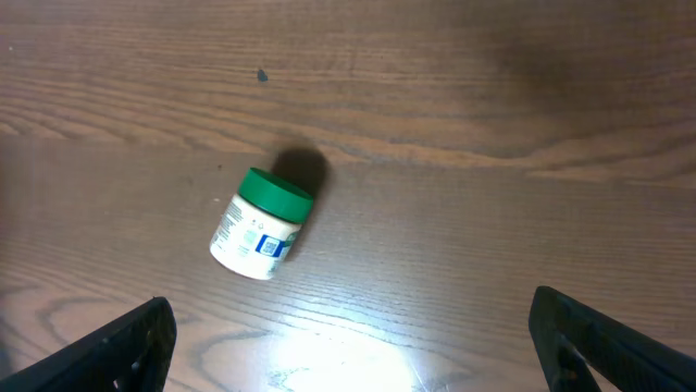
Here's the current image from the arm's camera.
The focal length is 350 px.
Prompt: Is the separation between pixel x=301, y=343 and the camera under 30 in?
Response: yes

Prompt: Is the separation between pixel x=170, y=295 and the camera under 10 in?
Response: no

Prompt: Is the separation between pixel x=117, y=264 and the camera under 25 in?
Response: yes

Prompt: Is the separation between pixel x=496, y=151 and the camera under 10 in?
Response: no

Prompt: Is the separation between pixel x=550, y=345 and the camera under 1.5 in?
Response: no

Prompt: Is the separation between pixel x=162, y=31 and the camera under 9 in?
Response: no

